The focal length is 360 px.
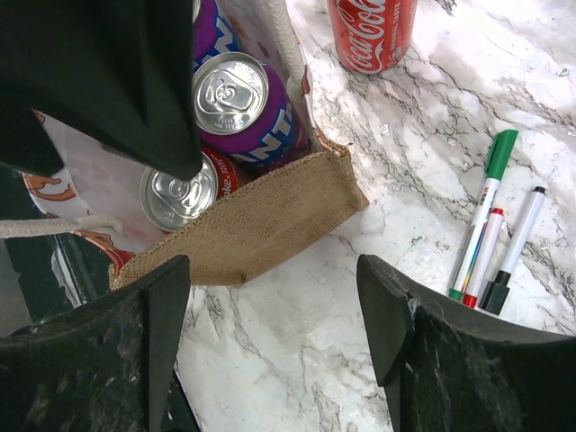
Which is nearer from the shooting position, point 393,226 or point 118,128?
point 118,128

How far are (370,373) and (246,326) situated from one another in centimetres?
11.3

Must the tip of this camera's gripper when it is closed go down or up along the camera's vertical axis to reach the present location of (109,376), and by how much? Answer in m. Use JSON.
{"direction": "down", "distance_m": 0.018}

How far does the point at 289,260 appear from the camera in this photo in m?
0.315

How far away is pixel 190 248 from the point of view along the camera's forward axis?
0.624 feet

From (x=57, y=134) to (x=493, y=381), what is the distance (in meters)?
0.271

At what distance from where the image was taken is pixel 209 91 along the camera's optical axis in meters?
0.221

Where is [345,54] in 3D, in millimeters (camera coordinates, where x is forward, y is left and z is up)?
(295, -46, 136)

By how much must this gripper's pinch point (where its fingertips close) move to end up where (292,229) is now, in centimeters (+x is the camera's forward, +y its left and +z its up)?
(9.7, -0.9, 1.0)

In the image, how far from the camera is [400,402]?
0.097 m

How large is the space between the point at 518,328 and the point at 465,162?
0.248 metres

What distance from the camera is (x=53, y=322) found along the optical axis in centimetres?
8.1

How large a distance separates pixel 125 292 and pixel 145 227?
15.7 centimetres

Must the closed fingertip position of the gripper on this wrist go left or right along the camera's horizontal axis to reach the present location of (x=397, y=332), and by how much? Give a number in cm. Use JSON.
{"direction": "right", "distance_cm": 3.7}

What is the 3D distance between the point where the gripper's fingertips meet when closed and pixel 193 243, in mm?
58

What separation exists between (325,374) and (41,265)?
314 millimetres

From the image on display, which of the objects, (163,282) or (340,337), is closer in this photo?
(163,282)

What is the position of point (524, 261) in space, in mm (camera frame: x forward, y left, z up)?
(272, -182, -34)

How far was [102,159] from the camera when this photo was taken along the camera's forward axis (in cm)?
26.5

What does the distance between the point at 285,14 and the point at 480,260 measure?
230 mm

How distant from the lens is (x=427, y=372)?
0.079 m

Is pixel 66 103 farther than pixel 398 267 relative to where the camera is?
No

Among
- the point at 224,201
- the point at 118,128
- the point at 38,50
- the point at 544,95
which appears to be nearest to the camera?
the point at 38,50

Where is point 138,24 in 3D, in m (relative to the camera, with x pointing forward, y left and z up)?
(0.096, 0.042, 0.053)

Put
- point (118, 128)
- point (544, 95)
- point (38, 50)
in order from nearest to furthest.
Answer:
point (38, 50)
point (118, 128)
point (544, 95)

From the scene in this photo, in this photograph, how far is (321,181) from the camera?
18.9 centimetres

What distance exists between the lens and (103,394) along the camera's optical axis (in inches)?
3.02
